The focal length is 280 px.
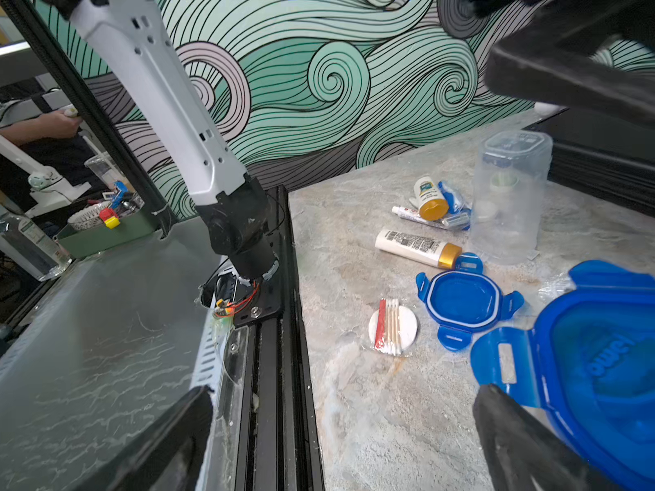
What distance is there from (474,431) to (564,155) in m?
0.400

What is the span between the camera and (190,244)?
1.988 ft

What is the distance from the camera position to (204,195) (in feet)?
1.123

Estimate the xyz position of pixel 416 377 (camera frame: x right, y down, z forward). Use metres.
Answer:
(0.092, 0.126, 0.279)

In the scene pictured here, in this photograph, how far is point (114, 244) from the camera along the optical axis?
27.17 inches

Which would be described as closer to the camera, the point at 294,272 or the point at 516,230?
the point at 516,230

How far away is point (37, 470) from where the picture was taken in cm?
31.5

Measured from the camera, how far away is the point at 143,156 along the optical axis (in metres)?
0.626

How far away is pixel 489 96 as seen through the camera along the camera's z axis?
688mm

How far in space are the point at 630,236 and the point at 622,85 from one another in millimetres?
386

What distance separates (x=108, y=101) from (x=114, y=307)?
0.376 m

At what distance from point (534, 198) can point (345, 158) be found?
47.8 centimetres

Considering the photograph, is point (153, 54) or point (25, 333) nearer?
point (153, 54)

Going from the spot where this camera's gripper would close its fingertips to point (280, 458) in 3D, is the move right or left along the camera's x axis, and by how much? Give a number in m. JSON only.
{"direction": "left", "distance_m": 0.048}

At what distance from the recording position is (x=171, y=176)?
0.657 m

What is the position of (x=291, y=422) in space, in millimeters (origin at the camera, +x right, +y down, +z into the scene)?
(-35, 164, 278)

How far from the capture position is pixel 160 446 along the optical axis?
0.077 metres

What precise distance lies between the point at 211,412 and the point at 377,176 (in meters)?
0.583

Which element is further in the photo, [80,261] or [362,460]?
[80,261]

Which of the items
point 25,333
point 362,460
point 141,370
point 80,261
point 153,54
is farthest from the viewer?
point 80,261

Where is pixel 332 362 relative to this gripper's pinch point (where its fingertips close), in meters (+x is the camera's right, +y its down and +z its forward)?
(0.002, 0.075, 0.221)

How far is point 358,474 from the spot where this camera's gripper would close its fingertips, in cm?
19.2

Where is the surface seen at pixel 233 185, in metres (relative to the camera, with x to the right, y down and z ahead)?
(-0.120, -0.072, 0.359)

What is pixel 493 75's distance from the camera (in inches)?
4.30

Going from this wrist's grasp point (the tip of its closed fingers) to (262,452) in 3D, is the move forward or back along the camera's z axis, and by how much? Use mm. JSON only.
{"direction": "forward", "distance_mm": 170}

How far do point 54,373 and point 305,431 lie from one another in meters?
0.406

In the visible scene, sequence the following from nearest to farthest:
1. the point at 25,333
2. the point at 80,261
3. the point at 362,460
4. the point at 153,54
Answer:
1. the point at 362,460
2. the point at 153,54
3. the point at 25,333
4. the point at 80,261
